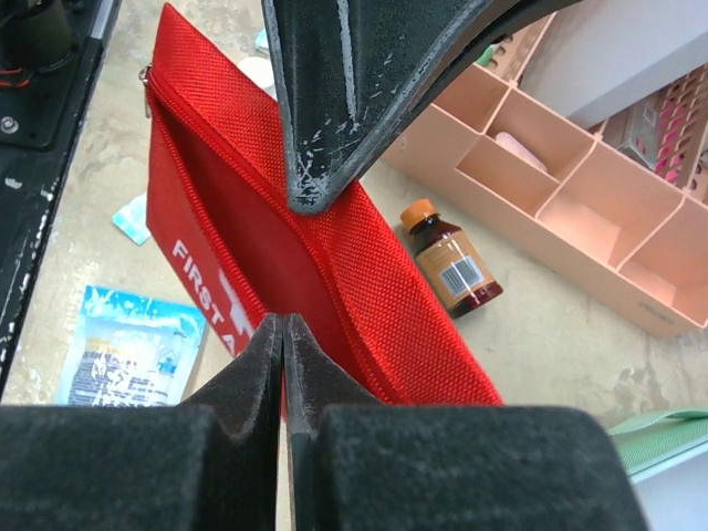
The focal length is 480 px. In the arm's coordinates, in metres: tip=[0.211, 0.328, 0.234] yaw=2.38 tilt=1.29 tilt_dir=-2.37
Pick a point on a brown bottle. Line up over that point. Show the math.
Brown bottle: at (449, 260)
Going straight down, the gripper lands at: (246, 407)
Error right in the picture ~ 0.153 m
Error up in the picture ~ 0.110 m
Picture right, in the arm's axes = (cos(yaw), sin(yaw)) = (cos(2.38), sin(2.38)) = (-0.724, 0.690)
Picture up, in the arm's axes = (-sin(yaw), cos(yaw)) = (-0.690, -0.724)
Move = error right * picture right + error up * picture up = 0.153 * (-0.724, 0.690) + 0.110 * (-0.690, -0.724) = (-0.187, 0.026) m
Goal = tip + move = (0.211, 0.328) + (-0.187, 0.026) = (0.024, 0.354) m
Distance to move = sqrt((-0.187)**2 + 0.026**2) = 0.189 m
Lined up before the move (within 0.02 m)? 0.189 >= 0.02, so no
